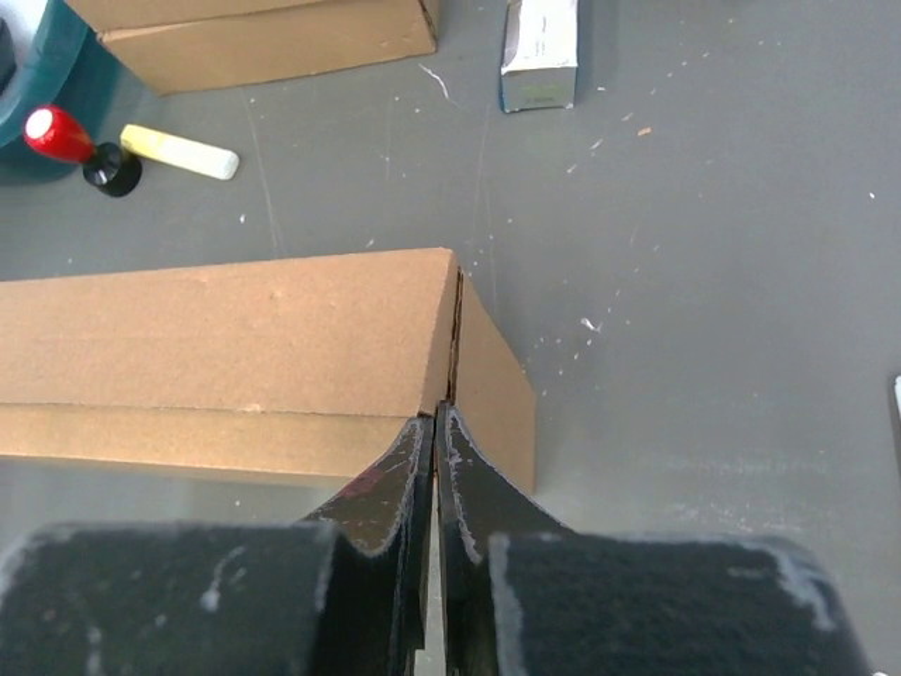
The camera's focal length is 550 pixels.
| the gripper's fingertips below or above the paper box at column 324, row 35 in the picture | Below |
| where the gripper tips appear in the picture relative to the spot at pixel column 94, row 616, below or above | Above |
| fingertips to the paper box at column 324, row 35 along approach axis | 34.9 centimeters |
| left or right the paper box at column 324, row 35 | Left |
